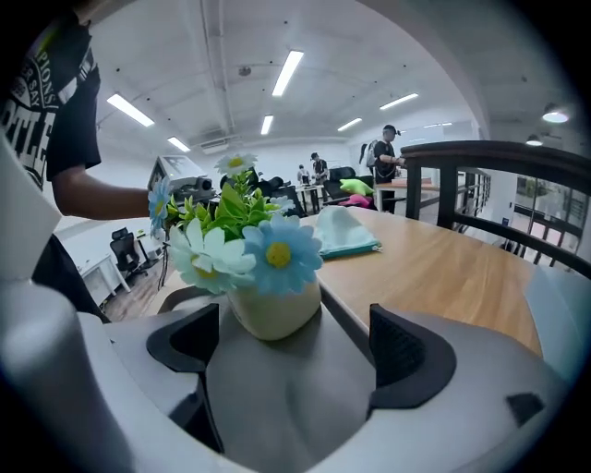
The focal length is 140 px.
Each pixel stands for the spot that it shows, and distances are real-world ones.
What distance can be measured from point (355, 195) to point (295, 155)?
498.7 cm

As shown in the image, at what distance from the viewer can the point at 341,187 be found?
1412 mm

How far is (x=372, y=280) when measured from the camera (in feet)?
0.676

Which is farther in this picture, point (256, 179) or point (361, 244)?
point (256, 179)

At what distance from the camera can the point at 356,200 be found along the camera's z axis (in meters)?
1.287

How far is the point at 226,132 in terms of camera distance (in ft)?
13.126

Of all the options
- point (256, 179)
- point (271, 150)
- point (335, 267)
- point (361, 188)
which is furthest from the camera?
point (271, 150)

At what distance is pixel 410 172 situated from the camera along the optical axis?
425 millimetres

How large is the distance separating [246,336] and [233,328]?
2.8cm

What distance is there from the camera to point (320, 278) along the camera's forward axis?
0.238 meters

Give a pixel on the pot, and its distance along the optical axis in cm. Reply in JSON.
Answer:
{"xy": [274, 310], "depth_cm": 13.5}

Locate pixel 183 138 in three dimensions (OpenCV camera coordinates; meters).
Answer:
(-3.629, -3.312, 3.336)

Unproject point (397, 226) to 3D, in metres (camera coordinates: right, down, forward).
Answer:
(0.323, -0.034, 0.371)

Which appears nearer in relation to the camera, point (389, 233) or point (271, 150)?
point (389, 233)

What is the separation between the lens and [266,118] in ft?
10.066

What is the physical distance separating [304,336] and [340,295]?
82mm

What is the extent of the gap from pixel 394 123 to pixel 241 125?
5.454 meters

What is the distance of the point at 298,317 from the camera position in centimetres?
14.6
